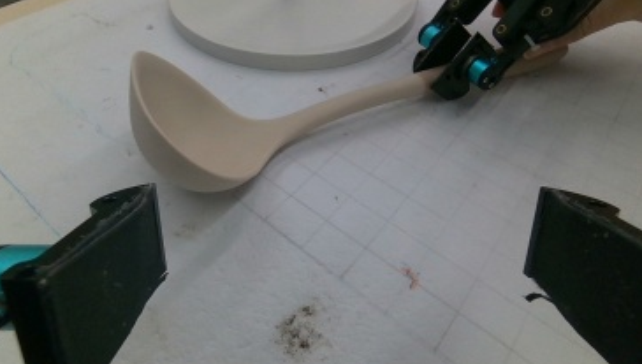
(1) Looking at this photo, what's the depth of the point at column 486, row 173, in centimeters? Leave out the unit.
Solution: 21.5
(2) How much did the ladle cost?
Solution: The photo can't show what the ladle cost.
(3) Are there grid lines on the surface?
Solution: Yes, faint grid lines are drawn on the white surface.
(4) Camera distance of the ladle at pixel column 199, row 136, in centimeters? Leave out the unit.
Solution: 19.6
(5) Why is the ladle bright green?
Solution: The ladle isn't green; it's beige.
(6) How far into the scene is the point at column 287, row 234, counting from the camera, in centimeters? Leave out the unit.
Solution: 18.4
